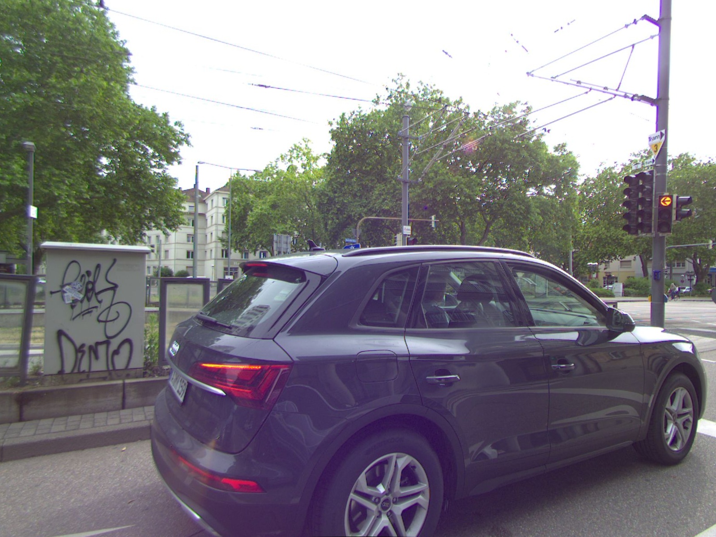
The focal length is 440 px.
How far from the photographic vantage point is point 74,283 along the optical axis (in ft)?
13.5

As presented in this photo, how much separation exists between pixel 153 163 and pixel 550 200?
1361 inches

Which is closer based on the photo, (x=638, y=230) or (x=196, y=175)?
(x=638, y=230)

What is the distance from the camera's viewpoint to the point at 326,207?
44866mm

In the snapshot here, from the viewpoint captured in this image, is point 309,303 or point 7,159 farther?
point 7,159

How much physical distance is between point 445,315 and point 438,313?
11 cm

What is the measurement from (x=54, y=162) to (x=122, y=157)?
3962 mm

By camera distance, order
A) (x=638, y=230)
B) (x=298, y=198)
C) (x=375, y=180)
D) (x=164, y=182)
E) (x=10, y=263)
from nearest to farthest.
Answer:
(x=638, y=230) < (x=164, y=182) < (x=375, y=180) < (x=10, y=263) < (x=298, y=198)

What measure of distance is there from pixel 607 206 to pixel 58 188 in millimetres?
75285

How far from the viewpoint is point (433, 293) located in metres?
3.77

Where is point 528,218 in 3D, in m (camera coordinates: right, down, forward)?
(14.21, -4.01, 36.55)

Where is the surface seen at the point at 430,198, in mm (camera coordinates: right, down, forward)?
(6327, -5882, 38280)

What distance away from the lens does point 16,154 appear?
76.9 feet

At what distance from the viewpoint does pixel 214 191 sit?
79.7 m

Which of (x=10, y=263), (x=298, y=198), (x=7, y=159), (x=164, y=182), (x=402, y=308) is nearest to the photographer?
(x=402, y=308)

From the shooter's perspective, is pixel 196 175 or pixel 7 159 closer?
pixel 7 159

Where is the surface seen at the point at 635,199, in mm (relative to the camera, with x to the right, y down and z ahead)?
(6164, -1473, 9685)

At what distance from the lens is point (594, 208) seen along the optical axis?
2968 inches

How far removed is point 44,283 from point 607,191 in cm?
7950

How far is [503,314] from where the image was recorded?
2.68 metres

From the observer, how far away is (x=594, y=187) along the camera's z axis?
71.2 meters

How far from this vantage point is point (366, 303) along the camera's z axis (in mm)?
2504

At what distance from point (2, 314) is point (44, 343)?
882cm
